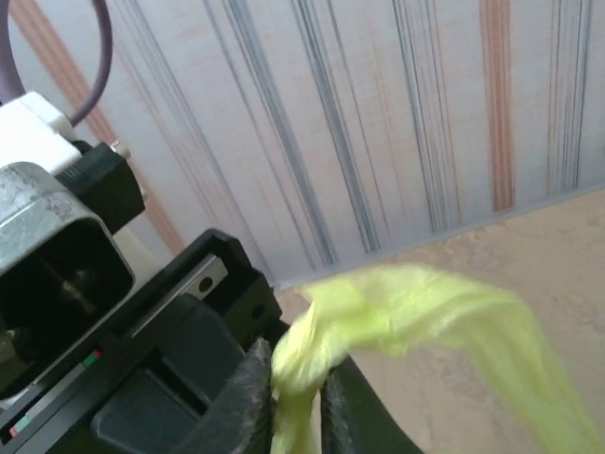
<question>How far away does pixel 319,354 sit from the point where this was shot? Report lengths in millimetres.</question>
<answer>84</answer>
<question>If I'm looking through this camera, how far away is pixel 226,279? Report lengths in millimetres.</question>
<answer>160</answer>
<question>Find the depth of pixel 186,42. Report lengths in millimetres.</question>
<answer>505</answer>
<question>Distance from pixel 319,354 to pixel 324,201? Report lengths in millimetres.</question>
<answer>582</answer>
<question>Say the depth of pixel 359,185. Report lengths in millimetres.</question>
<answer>651</answer>
